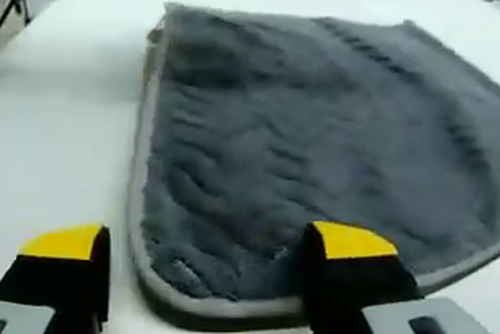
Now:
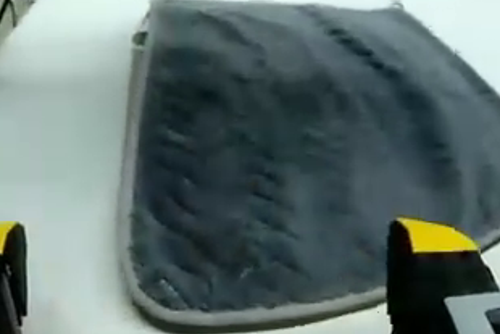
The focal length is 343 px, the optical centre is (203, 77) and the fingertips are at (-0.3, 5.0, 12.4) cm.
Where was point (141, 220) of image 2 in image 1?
[156, 198]
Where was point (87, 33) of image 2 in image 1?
[100, 31]
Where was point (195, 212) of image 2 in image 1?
[219, 193]
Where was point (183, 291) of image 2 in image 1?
[205, 275]
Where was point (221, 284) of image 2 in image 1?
[250, 270]
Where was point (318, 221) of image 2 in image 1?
[352, 205]
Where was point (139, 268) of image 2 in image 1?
[152, 246]
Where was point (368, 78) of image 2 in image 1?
[388, 79]
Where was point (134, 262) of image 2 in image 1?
[147, 239]
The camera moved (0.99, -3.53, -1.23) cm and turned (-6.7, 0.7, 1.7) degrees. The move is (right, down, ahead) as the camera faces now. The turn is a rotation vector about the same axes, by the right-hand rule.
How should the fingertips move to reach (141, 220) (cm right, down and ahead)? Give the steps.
Same point in image 1: (156, 198)
Lens distortion: too large to triangulate
Depth by eye ≈ 16.0 cm
Right of the camera ≈ -3.1 cm
Down from the camera ≈ 7.2 cm
From the fingertips = (right, down, depth) − fingertips = (-3.1, 7.2, 16.0) − (-0.3, 5.0, 12.4) = (-2.8, 2.2, 3.6) cm
Would the fingertips close on that exact spot? no
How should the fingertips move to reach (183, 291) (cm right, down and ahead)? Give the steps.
Same point in image 1: (205, 275)
Lens distortion: too large to triangulate
Depth by eye ≈ 13.0 cm
Right of the camera ≈ -0.9 cm
Down from the camera ≈ 9.4 cm
From the fingertips = (right, down, depth) − fingertips = (-0.9, 9.4, 13.0) − (-0.3, 5.0, 12.4) = (-0.6, 4.4, 0.6) cm
Would the fingertips close on that exact spot? no
